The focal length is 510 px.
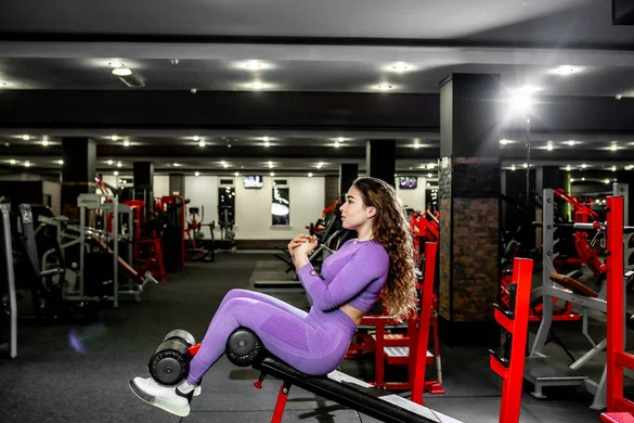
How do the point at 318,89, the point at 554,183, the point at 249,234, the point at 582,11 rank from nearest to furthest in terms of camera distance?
the point at 582,11
the point at 318,89
the point at 554,183
the point at 249,234

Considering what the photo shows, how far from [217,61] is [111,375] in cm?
321

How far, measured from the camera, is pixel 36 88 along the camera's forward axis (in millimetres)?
6878

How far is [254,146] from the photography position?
12.6 metres

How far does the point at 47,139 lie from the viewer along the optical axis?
1087 cm

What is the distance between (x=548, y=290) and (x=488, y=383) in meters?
0.87

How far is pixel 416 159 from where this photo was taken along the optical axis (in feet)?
43.3

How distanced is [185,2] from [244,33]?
2.64ft

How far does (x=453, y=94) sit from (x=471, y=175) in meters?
0.86

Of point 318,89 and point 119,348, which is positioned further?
point 318,89

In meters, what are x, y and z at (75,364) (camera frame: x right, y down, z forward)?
(-2.04, 1.29, 4.30)

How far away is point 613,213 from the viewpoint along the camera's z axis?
119 inches

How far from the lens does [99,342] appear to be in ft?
16.6

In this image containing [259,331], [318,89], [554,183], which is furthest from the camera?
[554,183]

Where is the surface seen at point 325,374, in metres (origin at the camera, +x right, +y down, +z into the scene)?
(0.04, 0.71, 2.22)

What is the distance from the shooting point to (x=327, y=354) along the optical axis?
2.16 meters

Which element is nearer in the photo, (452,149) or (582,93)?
(452,149)

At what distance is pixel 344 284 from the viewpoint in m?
2.12

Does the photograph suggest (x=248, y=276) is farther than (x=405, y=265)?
Yes

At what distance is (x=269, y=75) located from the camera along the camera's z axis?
19.7 ft

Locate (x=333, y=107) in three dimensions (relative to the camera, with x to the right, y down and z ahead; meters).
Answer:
(0.25, -1.58, 7.83)

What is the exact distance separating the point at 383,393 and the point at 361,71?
4199mm

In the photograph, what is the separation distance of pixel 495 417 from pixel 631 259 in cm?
842
